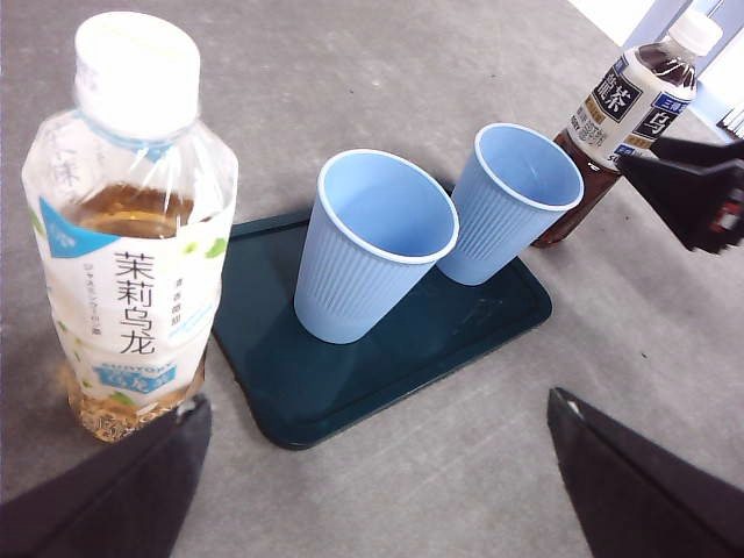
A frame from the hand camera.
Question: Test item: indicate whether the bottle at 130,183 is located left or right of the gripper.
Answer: Left.

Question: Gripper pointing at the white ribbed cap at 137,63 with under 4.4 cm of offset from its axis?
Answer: No.

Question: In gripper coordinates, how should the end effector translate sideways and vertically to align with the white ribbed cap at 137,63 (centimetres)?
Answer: Left 6.2 cm, up 7.5 cm.

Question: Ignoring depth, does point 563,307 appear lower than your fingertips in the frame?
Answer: No.

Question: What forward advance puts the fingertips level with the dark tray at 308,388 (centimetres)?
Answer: About 17.8 cm.

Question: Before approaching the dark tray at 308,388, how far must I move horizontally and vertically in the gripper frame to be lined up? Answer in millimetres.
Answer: Left 46 mm, down 107 mm.

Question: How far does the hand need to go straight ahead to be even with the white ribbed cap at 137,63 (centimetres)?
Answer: About 3.9 cm.

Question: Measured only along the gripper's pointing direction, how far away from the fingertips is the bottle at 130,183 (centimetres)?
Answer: About 4.5 cm.

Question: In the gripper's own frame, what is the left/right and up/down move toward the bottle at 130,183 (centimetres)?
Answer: Left 7.2 cm, up 4.4 cm.

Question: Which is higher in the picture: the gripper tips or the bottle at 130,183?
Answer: The bottle at 130,183.

